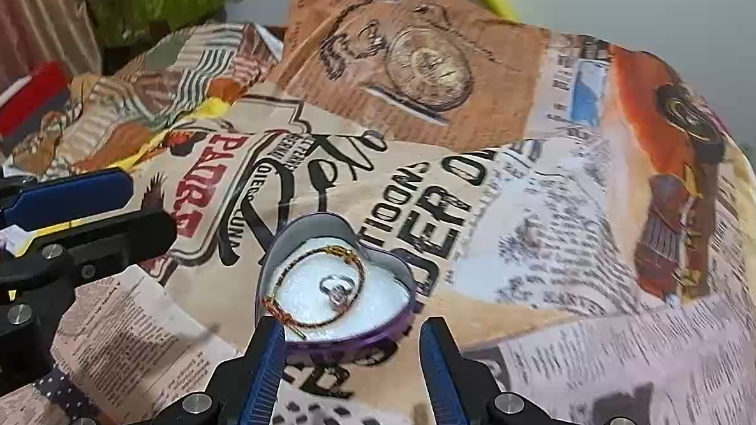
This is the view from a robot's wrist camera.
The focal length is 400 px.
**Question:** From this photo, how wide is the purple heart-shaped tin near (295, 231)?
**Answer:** Close to 10.2 cm.

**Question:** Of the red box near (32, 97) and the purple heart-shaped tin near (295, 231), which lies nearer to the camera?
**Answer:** Should be the purple heart-shaped tin.

